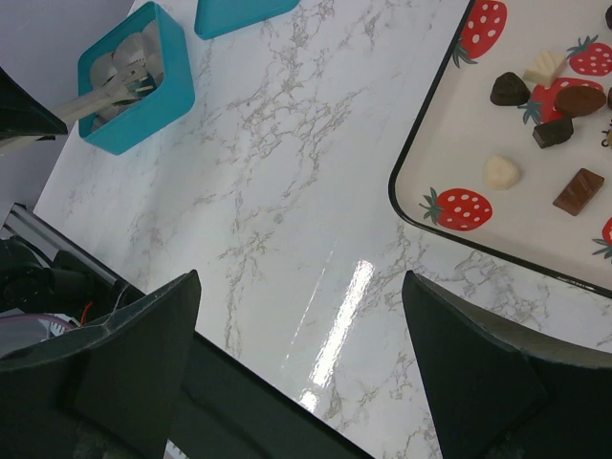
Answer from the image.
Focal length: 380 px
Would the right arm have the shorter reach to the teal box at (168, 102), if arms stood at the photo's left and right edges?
no

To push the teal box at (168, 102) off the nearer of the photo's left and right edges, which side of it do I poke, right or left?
right

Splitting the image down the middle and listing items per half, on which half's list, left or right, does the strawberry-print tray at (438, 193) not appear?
left

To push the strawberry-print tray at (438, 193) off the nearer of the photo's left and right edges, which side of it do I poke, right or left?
left

